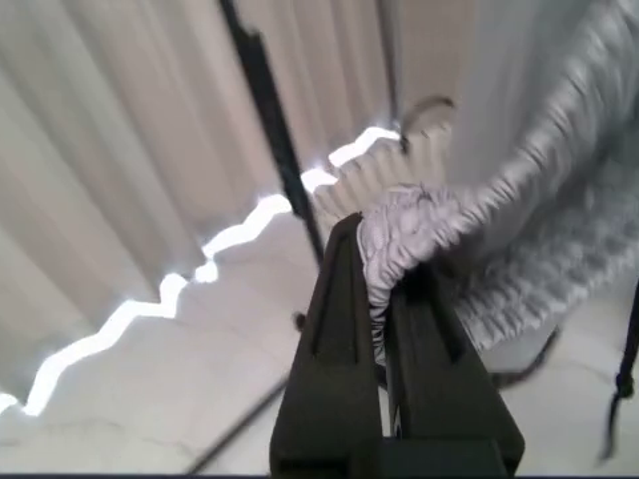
**Question:** Estimate the distance from the camera to the spot at pixel column 141, row 253. In millimetres, please. A rough figure will do.
**Answer:** 1261 mm.

**Question:** In terms of distance to the camera, which is greater: the spot at pixel column 20, row 461 or the spot at pixel column 75, row 359?
**Answer:** The spot at pixel column 75, row 359.

**Question:** How far away does the spot at pixel column 514, row 385 sit from the point where this was shot? In millimetres, please. A rough figure will do.
**Answer:** 870 mm.

**Question:** What's the distance to the spot at pixel column 535, row 413 from the camera position? In millimetres, please. A rough figure will do.
**Answer:** 819 mm.

**Question:** Camera-to-spot at pixel column 207, row 342 range? In millimetres, please. A rough figure will do.
**Answer:** 1174 mm.

**Question:** Compute the depth of the spot at pixel column 123, row 206 in camera coordinates. In millimetres, please. A rough figure will do.
**Answer:** 1194 mm.

